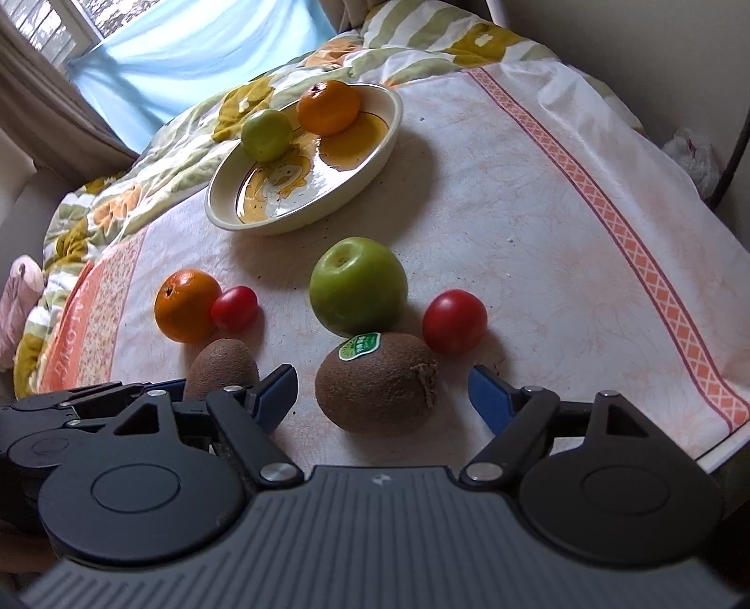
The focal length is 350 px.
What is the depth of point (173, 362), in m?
0.249
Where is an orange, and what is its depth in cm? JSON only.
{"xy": [329, 106], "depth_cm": 28.5}
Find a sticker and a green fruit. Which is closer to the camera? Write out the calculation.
Sticker: pixel (360, 345), depth ≈ 13.8 cm
Green fruit: pixel (357, 282), depth ≈ 16.9 cm
Depths: 13.8 < 16.9
Closer: sticker
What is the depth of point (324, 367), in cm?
14.0
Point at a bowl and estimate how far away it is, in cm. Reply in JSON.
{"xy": [285, 195], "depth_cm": 29.4}
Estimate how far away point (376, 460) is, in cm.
16.1
